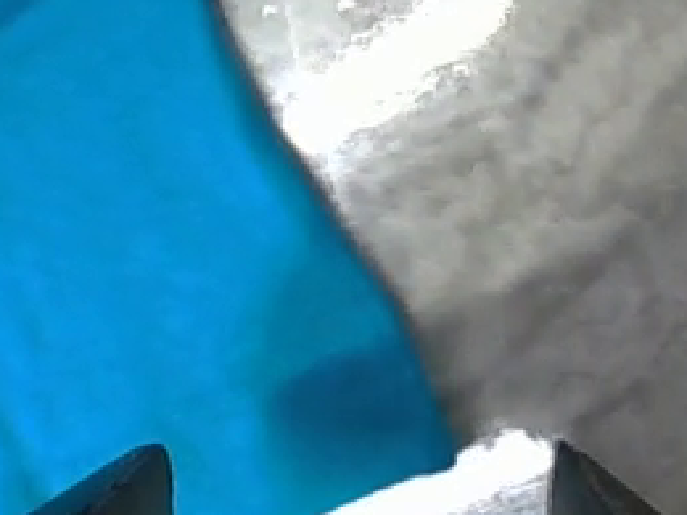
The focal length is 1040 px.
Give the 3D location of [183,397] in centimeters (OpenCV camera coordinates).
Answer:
(-2.6, 2.3, 17.1)

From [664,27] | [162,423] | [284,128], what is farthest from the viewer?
[162,423]

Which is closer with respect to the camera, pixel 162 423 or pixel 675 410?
pixel 675 410

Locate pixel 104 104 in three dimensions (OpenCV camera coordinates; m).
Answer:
(-0.036, -0.023, 0.162)

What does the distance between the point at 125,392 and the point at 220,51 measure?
6.0cm

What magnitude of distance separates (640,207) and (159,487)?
0.246 ft

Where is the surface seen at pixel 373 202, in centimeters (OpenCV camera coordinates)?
(0.4, -0.8, 15.0)

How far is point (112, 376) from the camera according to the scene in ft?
0.58

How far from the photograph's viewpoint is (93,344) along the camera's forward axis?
0.18 metres

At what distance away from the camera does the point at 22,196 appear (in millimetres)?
173

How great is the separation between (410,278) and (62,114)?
0.200ft

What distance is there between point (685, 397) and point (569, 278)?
0.074 ft

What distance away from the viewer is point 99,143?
0.539 ft

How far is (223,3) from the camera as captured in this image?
0.498ft

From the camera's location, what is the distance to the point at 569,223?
13.9 cm

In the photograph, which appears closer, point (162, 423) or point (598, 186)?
point (598, 186)

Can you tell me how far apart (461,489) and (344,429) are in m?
0.02

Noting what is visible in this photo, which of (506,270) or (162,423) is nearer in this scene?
(506,270)

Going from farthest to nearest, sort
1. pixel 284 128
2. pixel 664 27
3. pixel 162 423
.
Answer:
pixel 162 423 > pixel 284 128 > pixel 664 27

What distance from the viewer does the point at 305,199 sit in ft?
0.50

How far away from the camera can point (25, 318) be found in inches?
7.12

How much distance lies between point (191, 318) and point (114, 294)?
0.01 meters

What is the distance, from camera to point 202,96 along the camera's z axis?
0.508 ft
